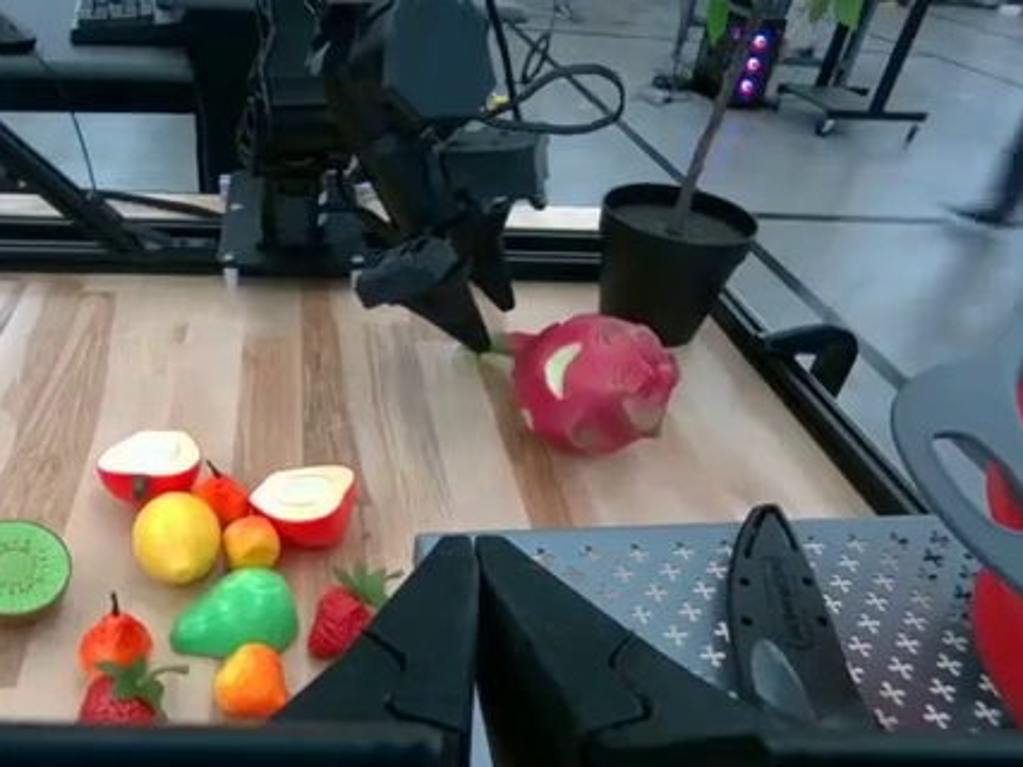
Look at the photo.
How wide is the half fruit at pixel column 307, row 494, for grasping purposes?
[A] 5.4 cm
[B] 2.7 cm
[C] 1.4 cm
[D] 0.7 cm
A
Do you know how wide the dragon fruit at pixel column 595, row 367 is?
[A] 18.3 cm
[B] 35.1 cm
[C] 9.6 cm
C
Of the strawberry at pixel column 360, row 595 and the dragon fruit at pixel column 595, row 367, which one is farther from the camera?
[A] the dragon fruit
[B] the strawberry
A
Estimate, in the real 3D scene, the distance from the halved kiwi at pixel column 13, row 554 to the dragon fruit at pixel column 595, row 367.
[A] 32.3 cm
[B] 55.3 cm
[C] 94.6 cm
A
